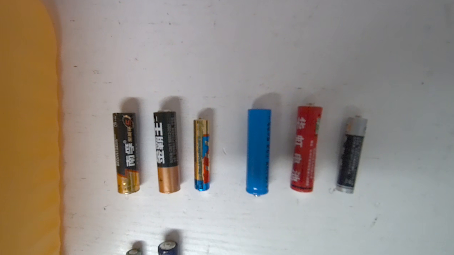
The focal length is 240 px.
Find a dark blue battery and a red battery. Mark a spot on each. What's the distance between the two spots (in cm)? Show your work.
Dark blue battery: pixel (258, 116), depth ≈ 14.0 cm
Red battery: pixel (309, 113), depth ≈ 13.5 cm
Offset across the image ≈ 2.7 cm
Depth offset = 14.0 - 13.5 = 0.5 cm
Total distance = √(offset across the image² + depth offset²) = √(2.7² + 0.5²) = 2.7 cm
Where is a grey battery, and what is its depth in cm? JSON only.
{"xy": [356, 125], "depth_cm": 13.8}
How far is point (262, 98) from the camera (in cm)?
15.0
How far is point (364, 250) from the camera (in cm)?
15.4
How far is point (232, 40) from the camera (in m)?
0.148
